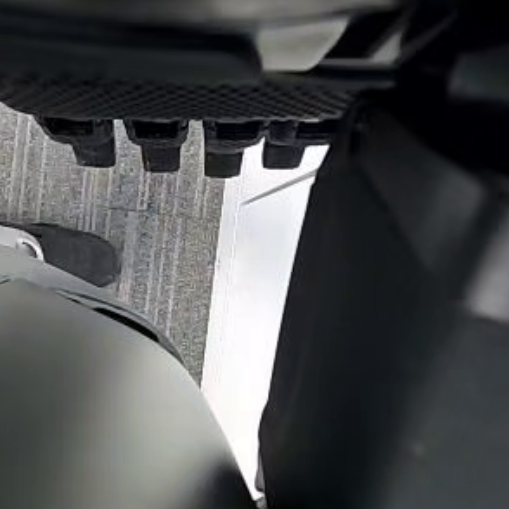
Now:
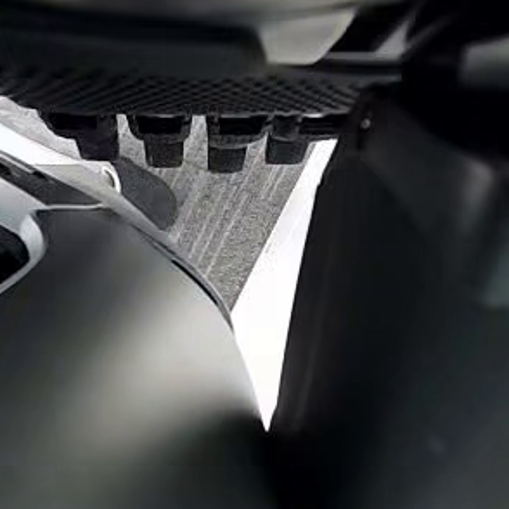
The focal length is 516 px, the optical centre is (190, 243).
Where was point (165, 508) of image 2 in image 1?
out of view
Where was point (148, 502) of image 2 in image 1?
out of view
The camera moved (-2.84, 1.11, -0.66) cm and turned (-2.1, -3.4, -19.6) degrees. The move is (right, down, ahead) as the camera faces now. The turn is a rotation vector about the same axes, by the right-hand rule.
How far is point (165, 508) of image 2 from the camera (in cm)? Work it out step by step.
Same point in image 1: out of view, so can't triangulate
Depth ~ 6.3 cm
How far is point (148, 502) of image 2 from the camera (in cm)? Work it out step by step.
Same point in image 1: out of view, so can't triangulate
Depth ~ 6.2 cm
